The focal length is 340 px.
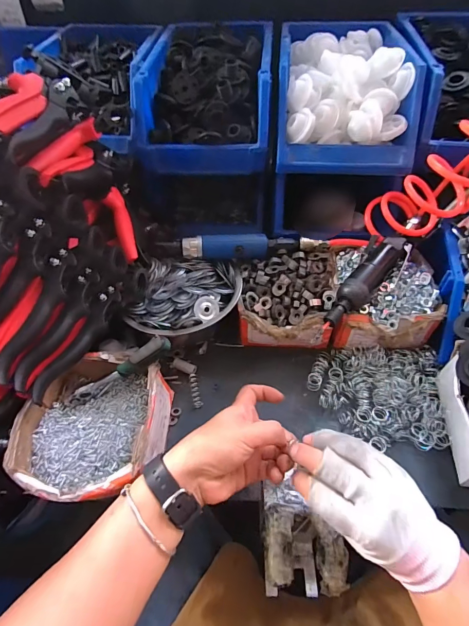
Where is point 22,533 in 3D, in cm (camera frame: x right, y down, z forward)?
(-40.5, 41.9, 65.1)

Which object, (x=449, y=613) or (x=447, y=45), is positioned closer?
(x=449, y=613)

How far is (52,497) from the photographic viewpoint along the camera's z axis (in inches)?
12.84

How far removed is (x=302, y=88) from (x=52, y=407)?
0.543 metres

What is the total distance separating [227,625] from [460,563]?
29.5 cm

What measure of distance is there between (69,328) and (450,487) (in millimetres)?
477

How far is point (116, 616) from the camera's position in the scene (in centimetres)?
25.8

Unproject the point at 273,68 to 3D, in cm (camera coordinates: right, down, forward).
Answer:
(5.7, -36.2, 50.6)

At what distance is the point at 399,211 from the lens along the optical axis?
539 millimetres

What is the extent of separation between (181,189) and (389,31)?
0.465 meters

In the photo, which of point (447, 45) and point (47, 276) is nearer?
point (47, 276)

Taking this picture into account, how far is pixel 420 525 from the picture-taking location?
281 mm

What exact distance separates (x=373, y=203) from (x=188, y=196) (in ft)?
1.248

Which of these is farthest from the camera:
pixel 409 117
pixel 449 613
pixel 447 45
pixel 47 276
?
pixel 447 45

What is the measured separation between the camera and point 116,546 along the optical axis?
272 millimetres

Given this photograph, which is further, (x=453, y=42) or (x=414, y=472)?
(x=453, y=42)

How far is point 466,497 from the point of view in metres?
0.380

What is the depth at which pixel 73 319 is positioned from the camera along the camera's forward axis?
407mm

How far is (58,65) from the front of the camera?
0.439 metres

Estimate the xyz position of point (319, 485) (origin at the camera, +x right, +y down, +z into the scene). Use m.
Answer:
(0.069, 0.139, 0.276)

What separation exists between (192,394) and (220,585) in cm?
24.4

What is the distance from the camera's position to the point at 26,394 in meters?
0.379

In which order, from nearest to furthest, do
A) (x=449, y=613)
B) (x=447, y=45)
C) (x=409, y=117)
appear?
(x=449, y=613) → (x=409, y=117) → (x=447, y=45)
